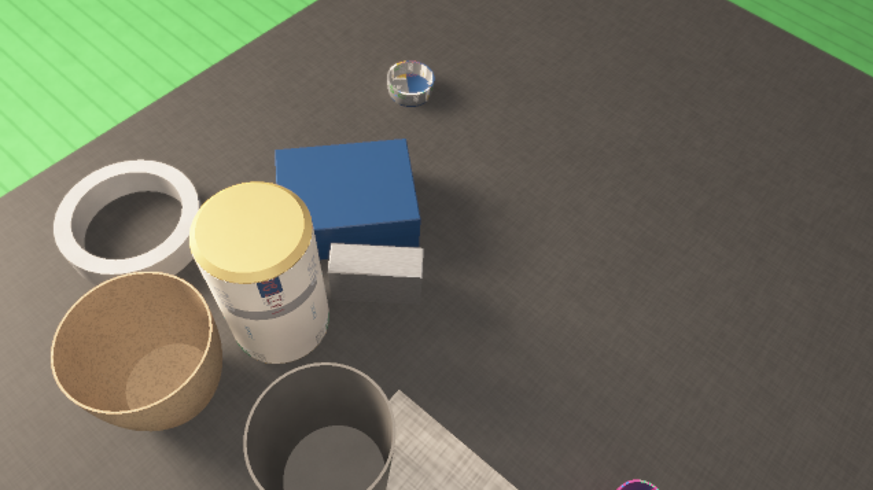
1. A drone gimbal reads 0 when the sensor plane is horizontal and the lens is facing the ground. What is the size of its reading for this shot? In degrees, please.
32°
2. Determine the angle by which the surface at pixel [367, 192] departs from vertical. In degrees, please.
90°
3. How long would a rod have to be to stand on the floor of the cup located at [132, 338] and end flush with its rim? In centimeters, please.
7.3 centimetres
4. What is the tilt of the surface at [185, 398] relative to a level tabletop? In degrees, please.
87°
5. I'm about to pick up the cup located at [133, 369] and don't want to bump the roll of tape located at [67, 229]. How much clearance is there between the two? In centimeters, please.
4.1 centimetres
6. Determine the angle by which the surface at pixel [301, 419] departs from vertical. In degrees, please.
3°
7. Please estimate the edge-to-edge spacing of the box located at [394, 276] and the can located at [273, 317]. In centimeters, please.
0.4 centimetres
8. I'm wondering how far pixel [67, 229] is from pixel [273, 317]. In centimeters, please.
19.0 centimetres
